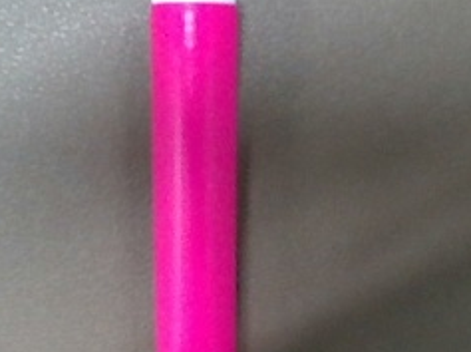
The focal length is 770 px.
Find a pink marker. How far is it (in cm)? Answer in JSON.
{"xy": [193, 8], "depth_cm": 12.2}
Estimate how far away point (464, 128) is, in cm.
14.2
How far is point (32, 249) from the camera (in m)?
0.14
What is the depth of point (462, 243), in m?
0.15
